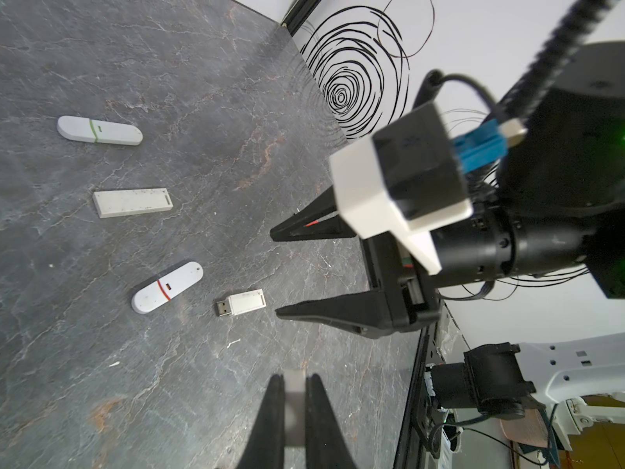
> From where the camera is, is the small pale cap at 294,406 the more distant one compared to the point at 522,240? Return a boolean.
False
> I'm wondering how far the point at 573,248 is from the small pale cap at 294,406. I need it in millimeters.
194 mm.
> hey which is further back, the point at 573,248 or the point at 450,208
The point at 573,248.
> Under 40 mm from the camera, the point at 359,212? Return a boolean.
False
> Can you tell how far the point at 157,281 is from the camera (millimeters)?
194 mm.
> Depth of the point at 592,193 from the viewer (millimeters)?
137 mm.
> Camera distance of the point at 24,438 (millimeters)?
123 mm.
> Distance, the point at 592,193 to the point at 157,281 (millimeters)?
266 mm.
